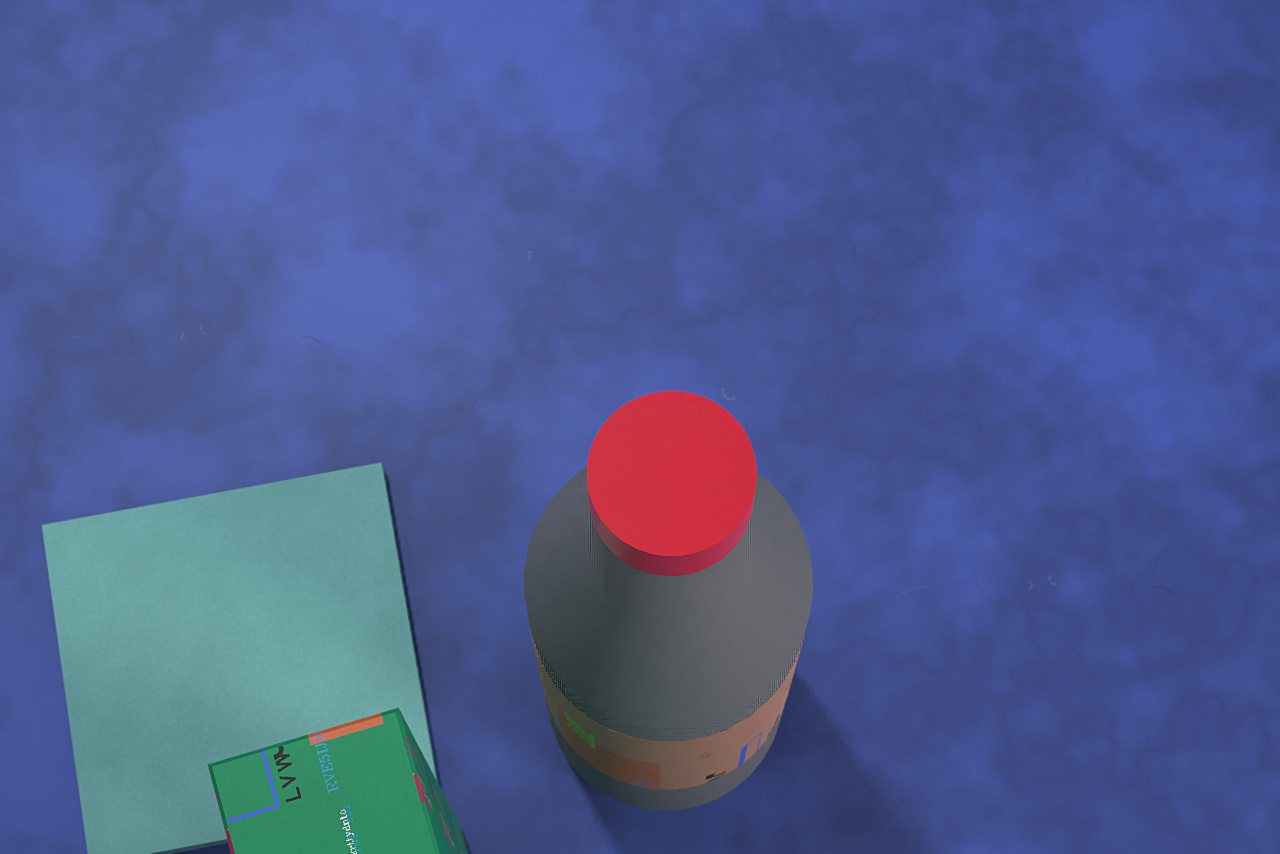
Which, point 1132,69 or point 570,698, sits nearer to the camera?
point 570,698

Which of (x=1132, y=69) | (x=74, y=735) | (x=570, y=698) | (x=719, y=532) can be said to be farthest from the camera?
(x=1132, y=69)

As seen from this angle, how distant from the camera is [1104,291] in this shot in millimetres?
756

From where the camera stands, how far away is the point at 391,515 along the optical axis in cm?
73.9

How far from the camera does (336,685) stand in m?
0.722

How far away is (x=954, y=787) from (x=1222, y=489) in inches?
4.13

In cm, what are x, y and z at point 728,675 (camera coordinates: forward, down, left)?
(57.7, 5.0, -1.8)

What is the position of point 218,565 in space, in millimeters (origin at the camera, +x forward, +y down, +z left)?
(730, 35, 107)

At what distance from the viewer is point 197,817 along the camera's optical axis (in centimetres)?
71.4

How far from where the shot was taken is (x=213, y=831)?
0.713 meters

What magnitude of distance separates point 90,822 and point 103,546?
0.070 m

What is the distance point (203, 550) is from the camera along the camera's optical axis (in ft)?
2.398

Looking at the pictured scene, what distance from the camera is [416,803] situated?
0.538m

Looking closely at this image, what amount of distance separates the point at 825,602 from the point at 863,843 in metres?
0.062

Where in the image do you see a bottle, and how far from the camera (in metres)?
[667,605], 0.542 metres

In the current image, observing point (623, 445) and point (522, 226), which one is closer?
point (623, 445)

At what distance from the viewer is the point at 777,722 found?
0.692 meters

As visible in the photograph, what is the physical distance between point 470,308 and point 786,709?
13.4 centimetres
